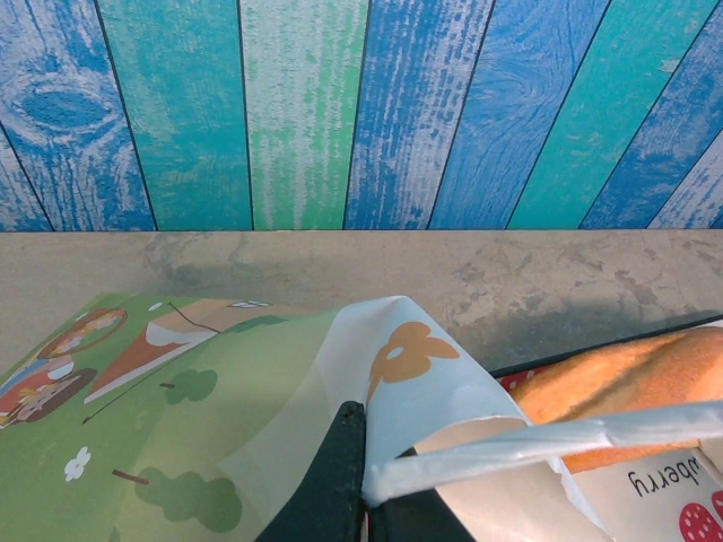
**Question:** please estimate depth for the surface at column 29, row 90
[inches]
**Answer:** 13.1 inches

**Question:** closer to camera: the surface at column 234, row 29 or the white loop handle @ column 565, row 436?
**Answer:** the white loop handle @ column 565, row 436

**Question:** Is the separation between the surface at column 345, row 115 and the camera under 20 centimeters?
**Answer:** no

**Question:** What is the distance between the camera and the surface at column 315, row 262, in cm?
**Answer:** 42.0 centimeters

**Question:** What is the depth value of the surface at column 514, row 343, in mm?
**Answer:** 386 millimeters

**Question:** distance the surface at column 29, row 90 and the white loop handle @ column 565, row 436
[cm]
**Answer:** 42.2 centimeters

